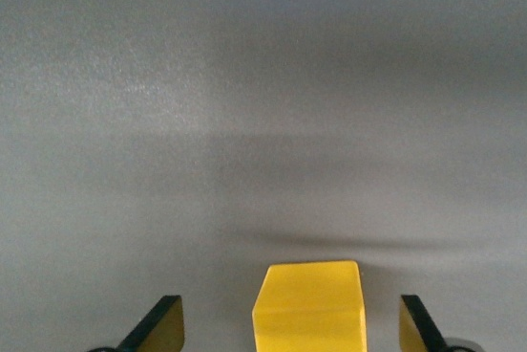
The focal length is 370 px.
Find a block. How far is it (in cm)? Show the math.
Pixel: (308, 312)
Edge pixels: (255, 337), (365, 330)
Span in pixels = √((365 - 255)² + (337 - 330)²) = 110 px
True span ≈ 4.8 cm
Depth = focal length · true span / span in pixels = 370 · 4.8 / 110 = 16.1 cm
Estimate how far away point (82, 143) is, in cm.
20.1
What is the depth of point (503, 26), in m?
0.181
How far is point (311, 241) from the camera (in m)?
0.206
